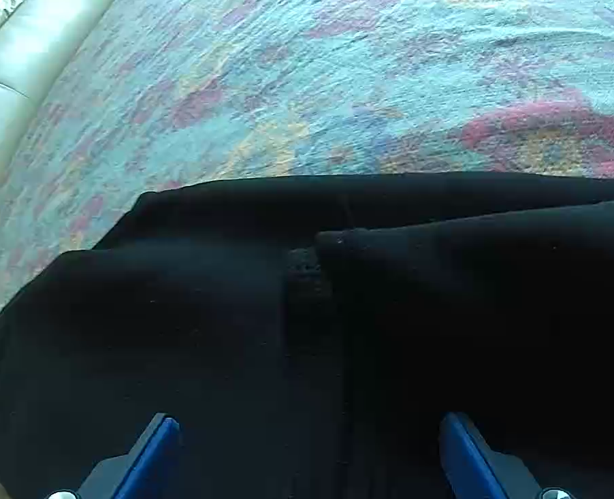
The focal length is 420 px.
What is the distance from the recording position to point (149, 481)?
84 millimetres

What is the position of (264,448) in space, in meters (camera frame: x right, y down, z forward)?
(-0.016, 0.073, 0.143)

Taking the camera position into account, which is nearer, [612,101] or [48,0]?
[612,101]

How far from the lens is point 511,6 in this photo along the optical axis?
0.198 meters

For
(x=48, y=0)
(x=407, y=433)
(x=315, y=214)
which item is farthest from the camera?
(x=48, y=0)

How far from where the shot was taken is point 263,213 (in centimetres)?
20.0

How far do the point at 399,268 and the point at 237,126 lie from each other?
0.205m

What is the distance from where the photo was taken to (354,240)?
0.389ft

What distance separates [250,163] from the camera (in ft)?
0.817

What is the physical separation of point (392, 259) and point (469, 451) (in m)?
0.054

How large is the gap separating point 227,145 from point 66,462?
232 millimetres

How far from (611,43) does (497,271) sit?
0.532ft

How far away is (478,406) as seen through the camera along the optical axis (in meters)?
0.108

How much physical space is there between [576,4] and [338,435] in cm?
25.5

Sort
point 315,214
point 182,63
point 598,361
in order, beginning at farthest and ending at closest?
point 182,63 → point 315,214 → point 598,361

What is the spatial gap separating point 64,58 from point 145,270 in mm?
1235

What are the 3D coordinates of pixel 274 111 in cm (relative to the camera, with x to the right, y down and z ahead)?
(-2.1, -9.0, 26.3)

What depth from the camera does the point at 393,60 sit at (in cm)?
22.6

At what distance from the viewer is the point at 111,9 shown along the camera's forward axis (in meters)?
1.130

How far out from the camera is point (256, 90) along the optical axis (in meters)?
0.290

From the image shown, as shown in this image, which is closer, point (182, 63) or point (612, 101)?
point (612, 101)

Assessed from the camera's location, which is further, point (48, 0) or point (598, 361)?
point (48, 0)

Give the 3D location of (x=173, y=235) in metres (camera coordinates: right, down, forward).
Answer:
(-0.075, -0.009, 0.229)
